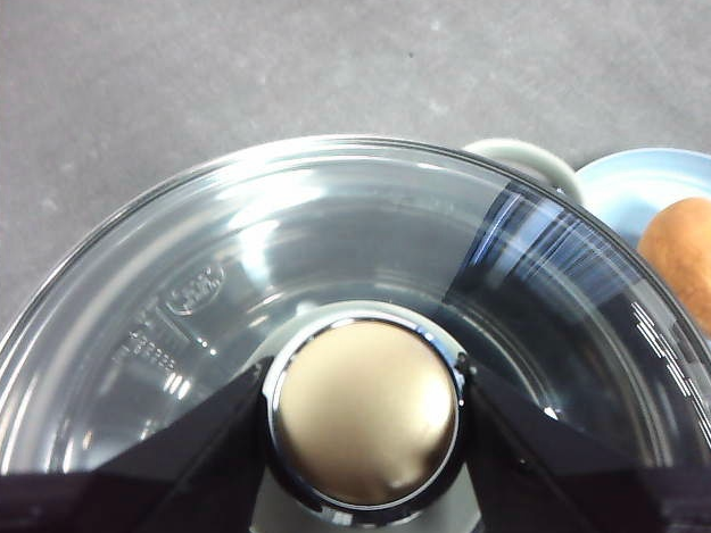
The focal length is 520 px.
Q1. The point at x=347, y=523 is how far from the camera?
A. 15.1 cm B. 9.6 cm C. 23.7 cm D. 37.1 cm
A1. B

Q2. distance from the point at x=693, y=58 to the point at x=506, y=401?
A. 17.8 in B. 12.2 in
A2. A

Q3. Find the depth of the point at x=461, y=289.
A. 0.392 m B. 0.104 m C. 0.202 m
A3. C

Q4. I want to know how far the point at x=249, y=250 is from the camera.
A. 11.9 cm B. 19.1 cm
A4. B

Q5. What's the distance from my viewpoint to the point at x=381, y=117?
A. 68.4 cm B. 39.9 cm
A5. B

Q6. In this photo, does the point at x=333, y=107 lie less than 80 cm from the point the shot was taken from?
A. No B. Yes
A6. B

